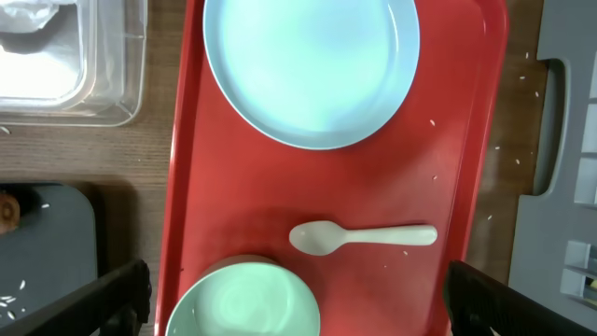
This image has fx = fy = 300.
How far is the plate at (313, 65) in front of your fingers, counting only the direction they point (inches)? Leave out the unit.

8.1

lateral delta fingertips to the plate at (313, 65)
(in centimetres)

right 1.3

